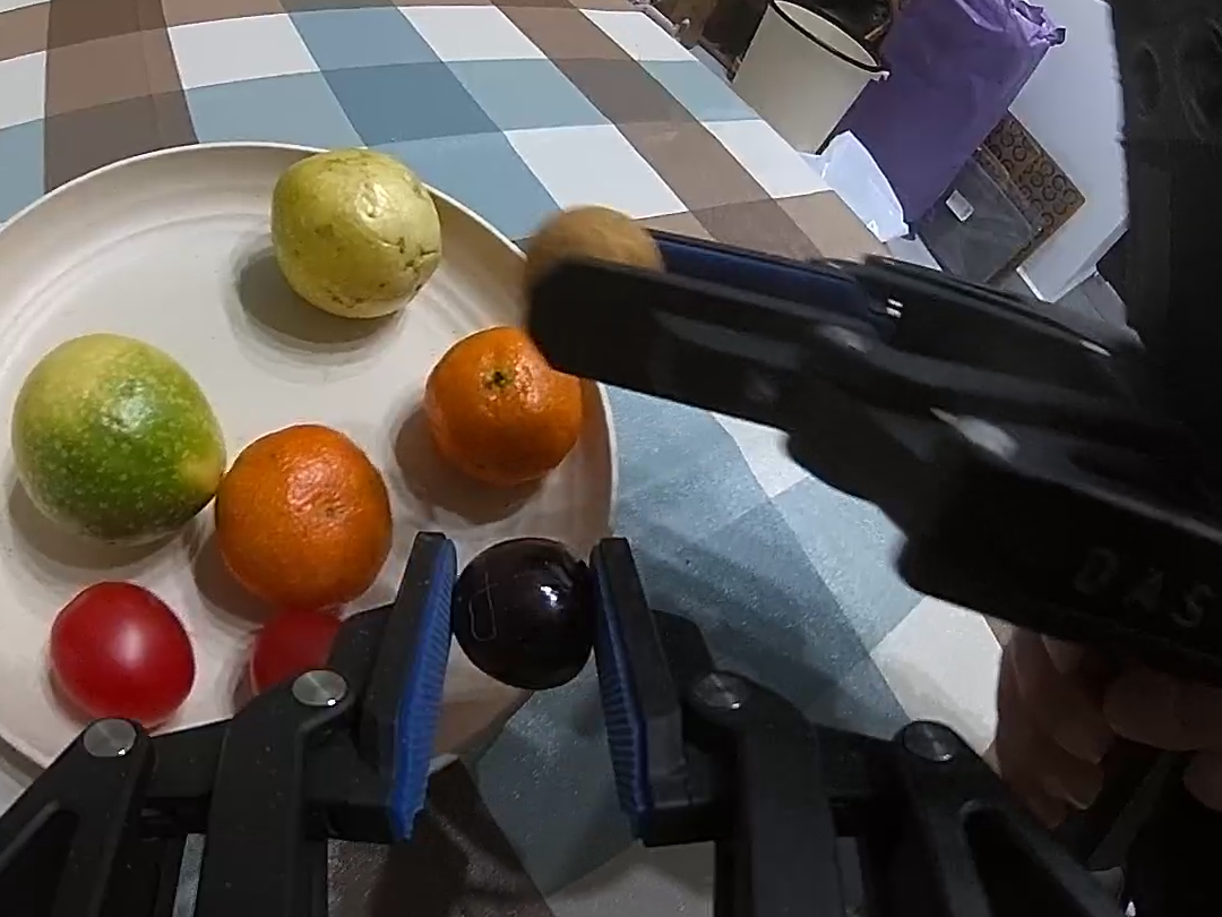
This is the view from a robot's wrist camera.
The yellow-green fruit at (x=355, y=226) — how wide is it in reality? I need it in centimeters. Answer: It measures about 4.7 cm.
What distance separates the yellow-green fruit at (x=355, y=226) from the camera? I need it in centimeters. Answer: Somewhere near 17.7 cm.
